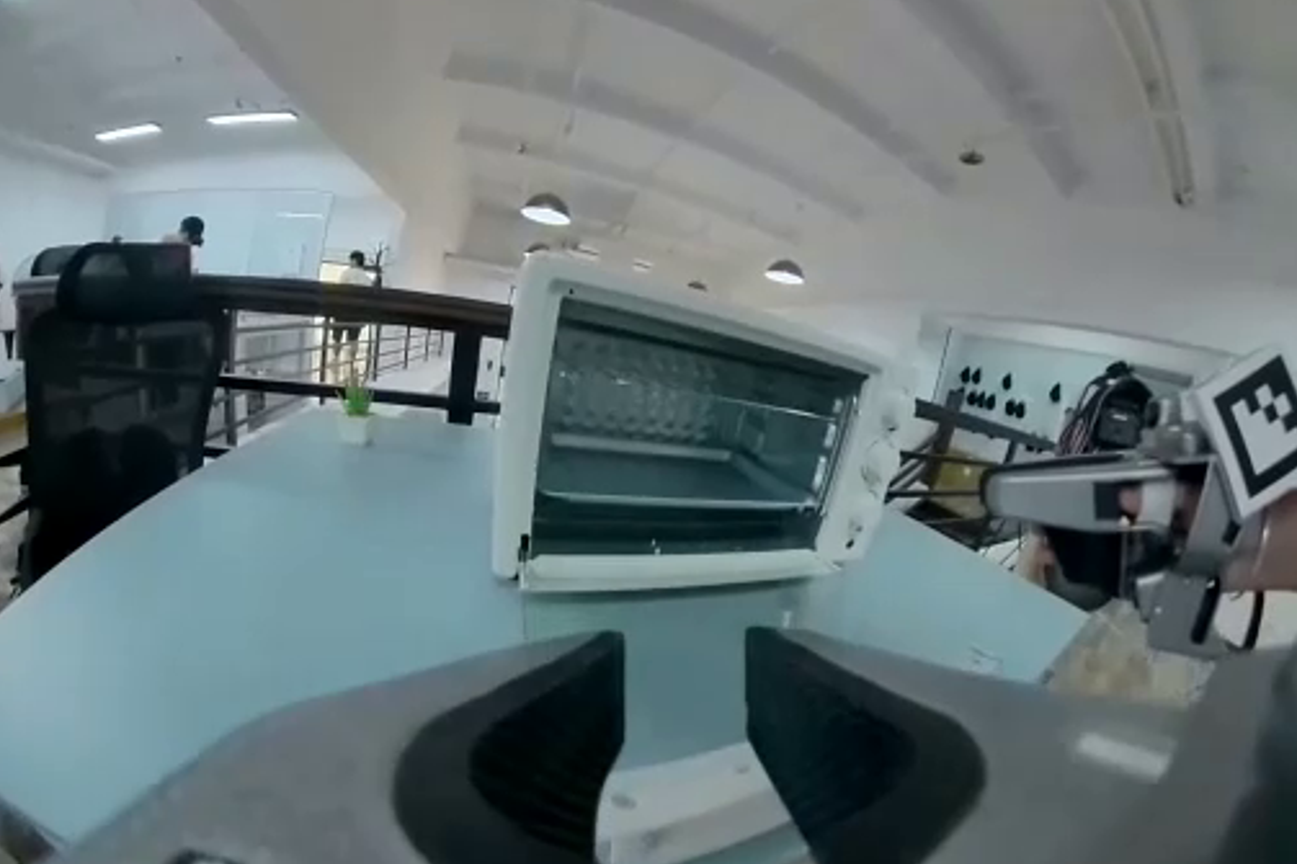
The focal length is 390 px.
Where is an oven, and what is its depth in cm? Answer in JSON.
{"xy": [682, 452], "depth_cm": 57.2}
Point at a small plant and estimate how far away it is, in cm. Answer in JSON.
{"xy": [357, 398], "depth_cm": 49.4}
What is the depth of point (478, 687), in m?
0.061
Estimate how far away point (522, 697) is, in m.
0.061
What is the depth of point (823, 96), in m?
2.765
